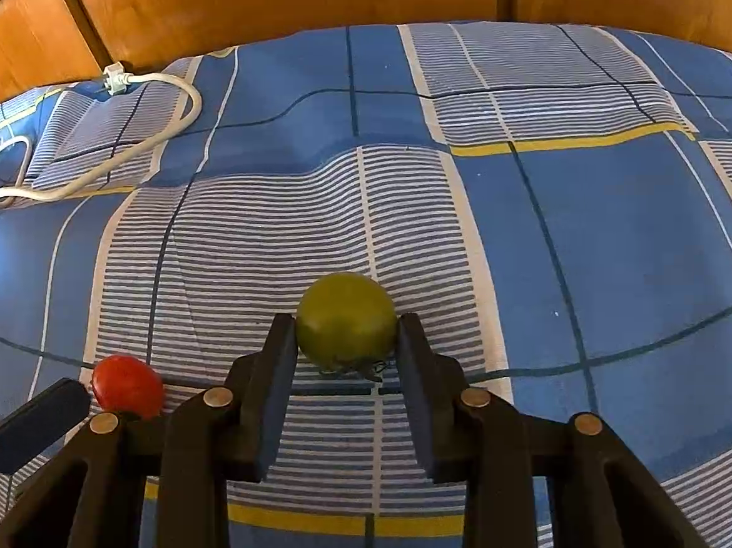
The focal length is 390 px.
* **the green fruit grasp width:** 3 centimeters
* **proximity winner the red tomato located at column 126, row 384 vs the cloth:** The red tomato
